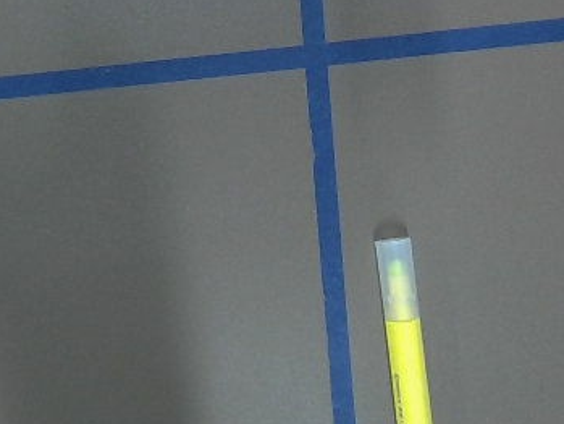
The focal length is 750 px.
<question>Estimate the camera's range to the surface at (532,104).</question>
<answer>About 340 mm from the camera.</answer>
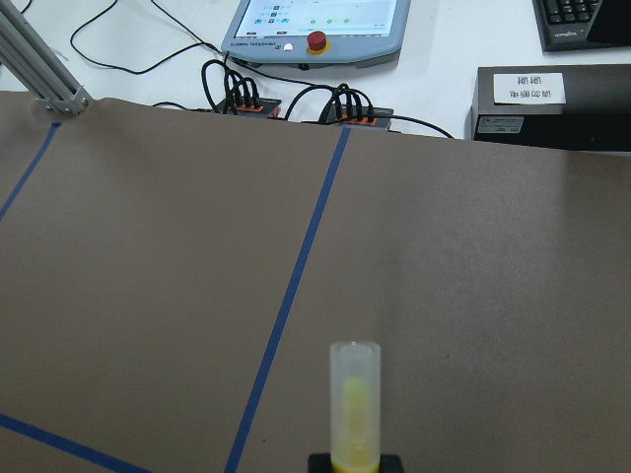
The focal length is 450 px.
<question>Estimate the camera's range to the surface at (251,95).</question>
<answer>About 717 mm from the camera.</answer>
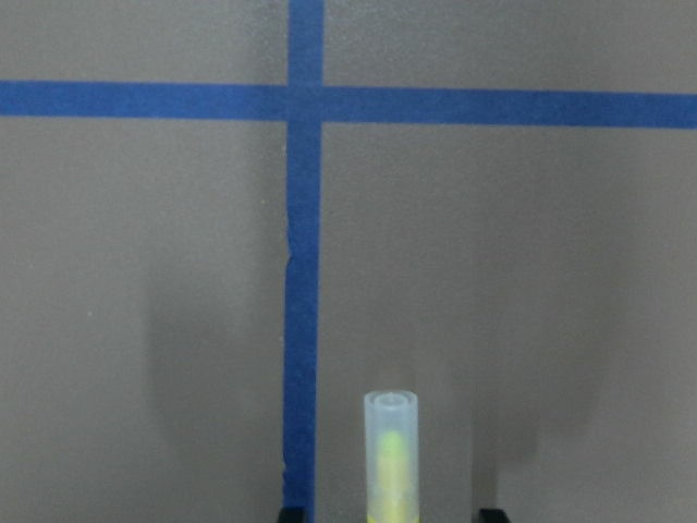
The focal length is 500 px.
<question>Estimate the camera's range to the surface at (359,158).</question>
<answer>About 149 mm from the camera.</answer>
